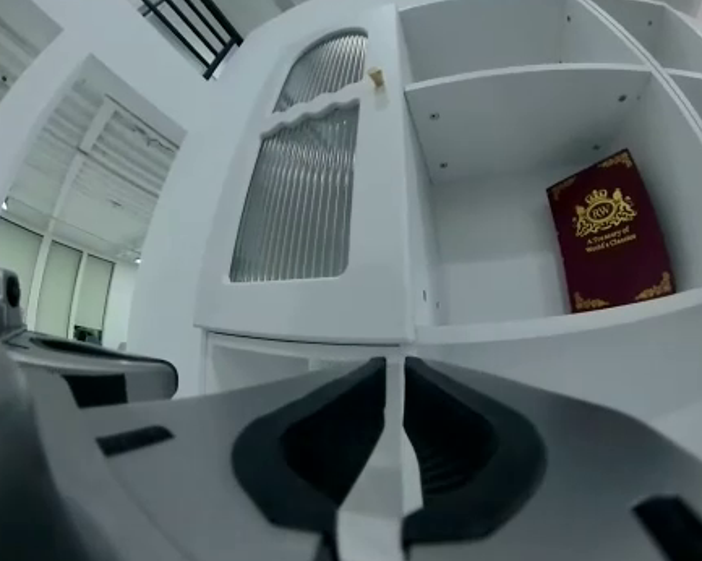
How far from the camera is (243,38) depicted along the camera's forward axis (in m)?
1.673

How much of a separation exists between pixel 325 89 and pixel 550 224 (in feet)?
1.556

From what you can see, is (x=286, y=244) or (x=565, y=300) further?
(x=565, y=300)

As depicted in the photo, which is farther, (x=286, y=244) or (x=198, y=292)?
(x=198, y=292)

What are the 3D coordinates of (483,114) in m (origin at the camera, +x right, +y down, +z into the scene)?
(0.198, -0.252, 0.283)

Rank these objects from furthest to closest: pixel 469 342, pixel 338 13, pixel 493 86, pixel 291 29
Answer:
pixel 291 29 → pixel 338 13 → pixel 493 86 → pixel 469 342

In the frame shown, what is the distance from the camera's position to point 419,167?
1.040 ft

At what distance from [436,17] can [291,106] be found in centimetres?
39.6

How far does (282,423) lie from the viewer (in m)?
0.060

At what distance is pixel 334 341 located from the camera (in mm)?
237

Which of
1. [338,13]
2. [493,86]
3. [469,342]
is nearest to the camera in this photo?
[469,342]

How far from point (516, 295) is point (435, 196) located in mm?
259

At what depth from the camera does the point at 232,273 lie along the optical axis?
32.1 cm

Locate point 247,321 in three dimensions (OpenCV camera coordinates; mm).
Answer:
(-120, 49, 283)

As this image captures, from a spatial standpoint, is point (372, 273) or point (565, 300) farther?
point (565, 300)

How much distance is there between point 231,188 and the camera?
1.179 ft

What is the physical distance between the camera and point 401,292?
0.209 metres

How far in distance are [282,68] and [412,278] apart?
53.4 cm

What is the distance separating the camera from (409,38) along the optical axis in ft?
1.267

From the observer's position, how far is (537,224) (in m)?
0.369

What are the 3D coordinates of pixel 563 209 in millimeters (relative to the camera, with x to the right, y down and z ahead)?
(353, -107, 304)

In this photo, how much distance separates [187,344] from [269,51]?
1689 millimetres

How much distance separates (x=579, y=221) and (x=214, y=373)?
23.24 inches
